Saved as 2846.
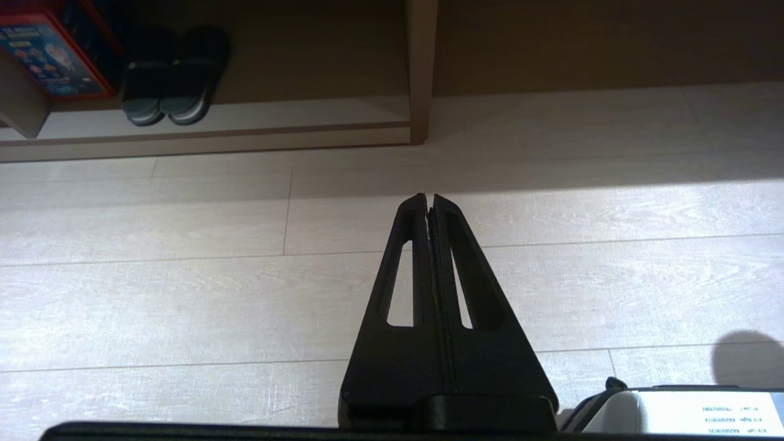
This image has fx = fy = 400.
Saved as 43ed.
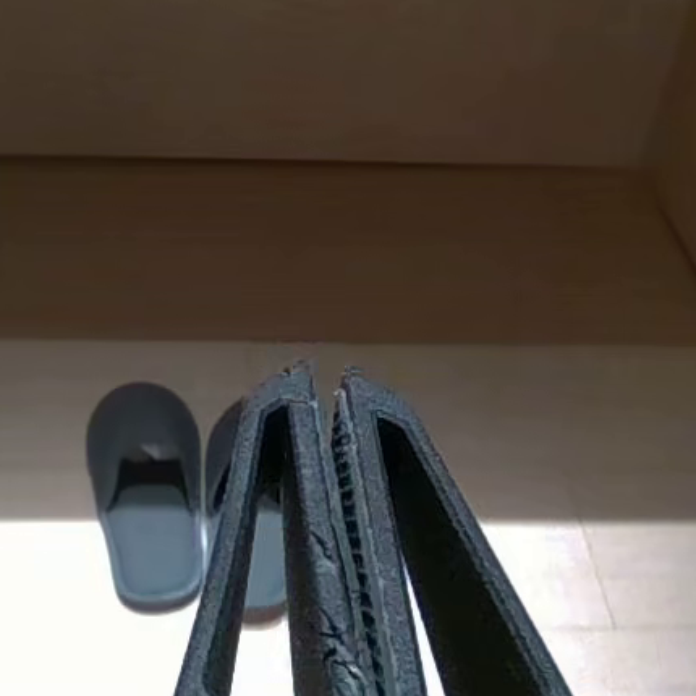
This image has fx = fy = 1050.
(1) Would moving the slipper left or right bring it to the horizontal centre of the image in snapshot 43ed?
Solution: right
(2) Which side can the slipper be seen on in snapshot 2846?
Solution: left
